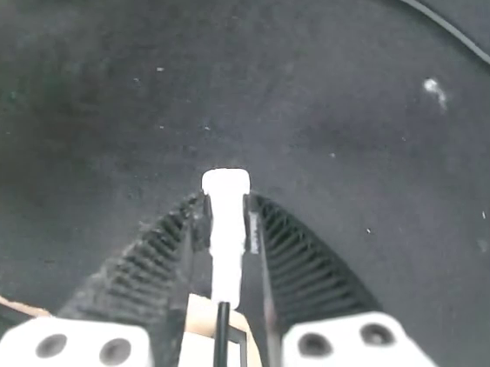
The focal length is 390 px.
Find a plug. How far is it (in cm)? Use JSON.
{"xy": [225, 241], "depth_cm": 12.1}
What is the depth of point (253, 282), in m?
0.213
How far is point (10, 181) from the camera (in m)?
0.195
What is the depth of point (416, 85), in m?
0.177
